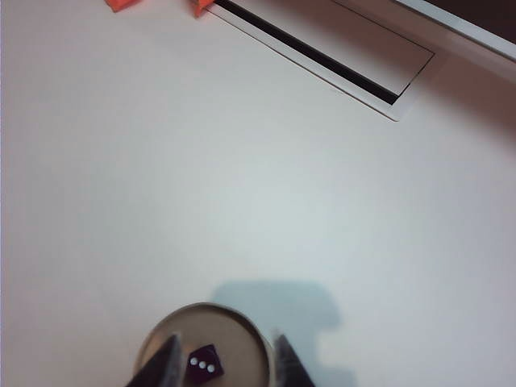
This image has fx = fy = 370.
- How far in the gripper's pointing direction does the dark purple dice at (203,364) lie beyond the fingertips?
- ~2.1 cm.
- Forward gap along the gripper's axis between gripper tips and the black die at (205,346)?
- ~2.8 cm.
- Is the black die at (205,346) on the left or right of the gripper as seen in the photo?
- Left.
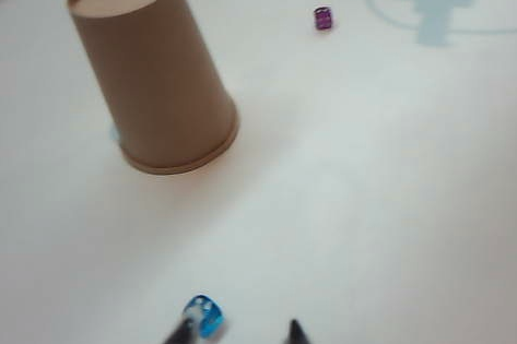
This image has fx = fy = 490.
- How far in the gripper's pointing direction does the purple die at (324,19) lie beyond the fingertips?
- ~28.3 cm.
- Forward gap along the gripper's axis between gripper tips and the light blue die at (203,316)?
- ~7.6 cm.
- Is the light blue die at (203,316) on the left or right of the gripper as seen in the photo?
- Left.
